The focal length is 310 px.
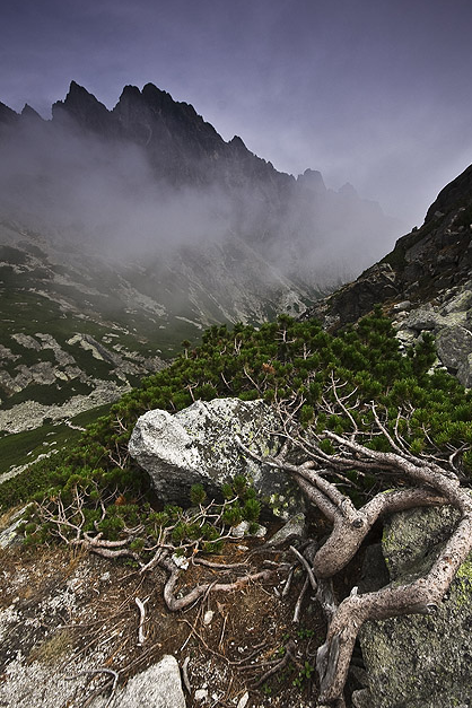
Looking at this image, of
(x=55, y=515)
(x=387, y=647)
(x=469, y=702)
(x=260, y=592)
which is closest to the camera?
(x=469, y=702)

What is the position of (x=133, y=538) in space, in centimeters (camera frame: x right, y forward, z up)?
(-226, 678, -412)

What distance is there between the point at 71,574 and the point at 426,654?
6.43m

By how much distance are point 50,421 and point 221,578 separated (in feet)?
288

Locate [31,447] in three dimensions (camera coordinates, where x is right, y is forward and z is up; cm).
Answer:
(-4024, 6139, -1871)

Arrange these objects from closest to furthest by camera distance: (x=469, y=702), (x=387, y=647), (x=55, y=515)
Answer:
1. (x=469, y=702)
2. (x=387, y=647)
3. (x=55, y=515)

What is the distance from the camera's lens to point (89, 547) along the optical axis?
6.75 meters

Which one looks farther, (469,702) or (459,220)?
(459,220)

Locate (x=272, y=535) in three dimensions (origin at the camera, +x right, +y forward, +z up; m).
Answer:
(0.82, 6.64, -4.04)

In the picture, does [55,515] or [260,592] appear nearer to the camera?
[260,592]

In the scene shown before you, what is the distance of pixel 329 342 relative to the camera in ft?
36.2

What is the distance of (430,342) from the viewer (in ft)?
33.2

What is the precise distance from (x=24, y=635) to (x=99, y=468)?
4.00m

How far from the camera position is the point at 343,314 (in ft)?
161

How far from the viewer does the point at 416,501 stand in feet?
14.8

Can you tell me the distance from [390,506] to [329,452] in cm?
212

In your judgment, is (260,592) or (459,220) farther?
(459,220)

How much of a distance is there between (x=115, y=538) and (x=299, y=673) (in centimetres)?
466

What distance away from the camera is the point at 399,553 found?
14.0 feet

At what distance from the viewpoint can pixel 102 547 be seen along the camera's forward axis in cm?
673

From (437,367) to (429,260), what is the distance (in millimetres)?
31155

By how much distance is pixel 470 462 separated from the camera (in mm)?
4895

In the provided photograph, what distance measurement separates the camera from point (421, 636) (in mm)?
3385
